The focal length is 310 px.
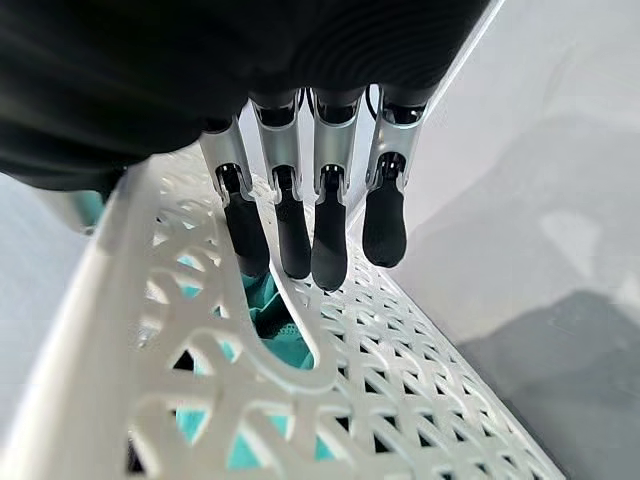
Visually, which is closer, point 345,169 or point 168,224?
point 168,224

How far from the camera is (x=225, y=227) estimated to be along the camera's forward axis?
9.7cm

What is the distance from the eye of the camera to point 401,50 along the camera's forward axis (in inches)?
3.09

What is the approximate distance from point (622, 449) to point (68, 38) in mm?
199

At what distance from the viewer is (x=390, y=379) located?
9.1 cm

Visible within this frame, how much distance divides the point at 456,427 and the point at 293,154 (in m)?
0.11

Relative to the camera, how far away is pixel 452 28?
0.245 feet

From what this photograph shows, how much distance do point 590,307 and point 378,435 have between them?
0.436 ft

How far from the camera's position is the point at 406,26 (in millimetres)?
73

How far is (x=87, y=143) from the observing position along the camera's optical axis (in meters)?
0.06

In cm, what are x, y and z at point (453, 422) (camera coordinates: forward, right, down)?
(9.2, 4.3, 4.9)

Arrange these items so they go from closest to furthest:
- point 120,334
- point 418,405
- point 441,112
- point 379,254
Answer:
point 120,334, point 418,405, point 379,254, point 441,112

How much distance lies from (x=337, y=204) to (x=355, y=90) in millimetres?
49

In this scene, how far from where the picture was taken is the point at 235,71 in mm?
68

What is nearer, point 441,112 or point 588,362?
point 588,362

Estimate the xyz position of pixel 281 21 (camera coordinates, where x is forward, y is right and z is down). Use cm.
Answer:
(6.7, -0.5, -5.0)

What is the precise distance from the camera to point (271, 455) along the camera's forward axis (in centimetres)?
6.2

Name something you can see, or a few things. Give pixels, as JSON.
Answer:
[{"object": "basket wall", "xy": [250, 400]}]
